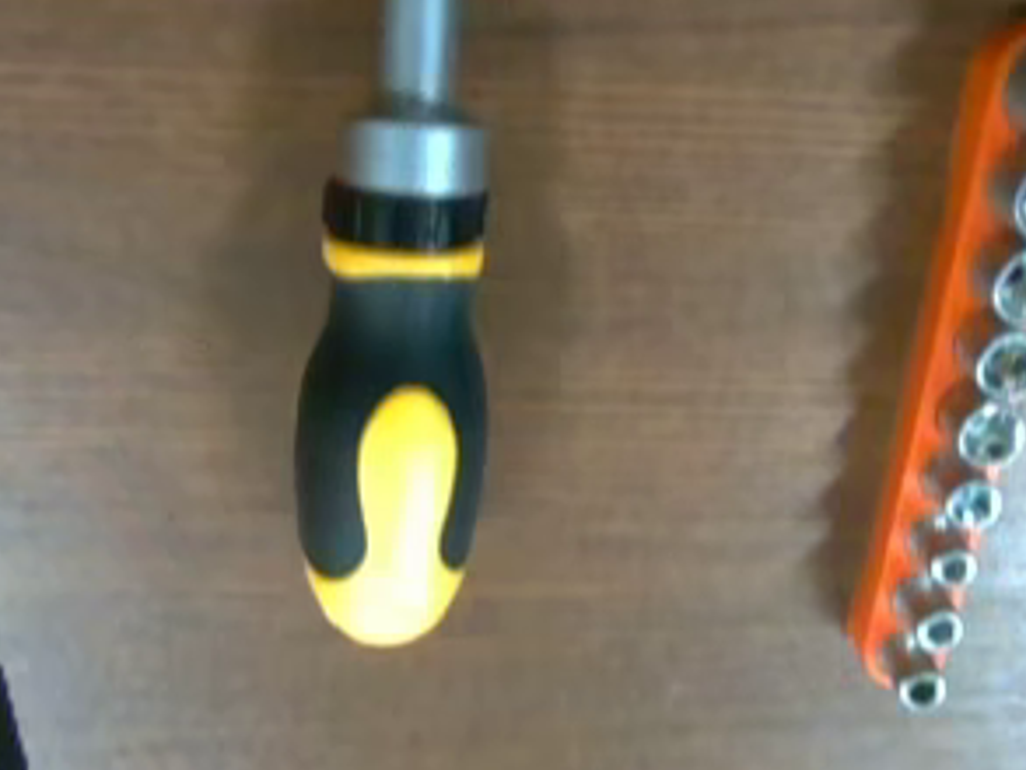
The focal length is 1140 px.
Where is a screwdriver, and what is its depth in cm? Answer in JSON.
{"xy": [393, 376], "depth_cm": 16.5}
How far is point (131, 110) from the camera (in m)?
0.179
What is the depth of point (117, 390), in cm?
19.3
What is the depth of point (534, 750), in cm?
22.4
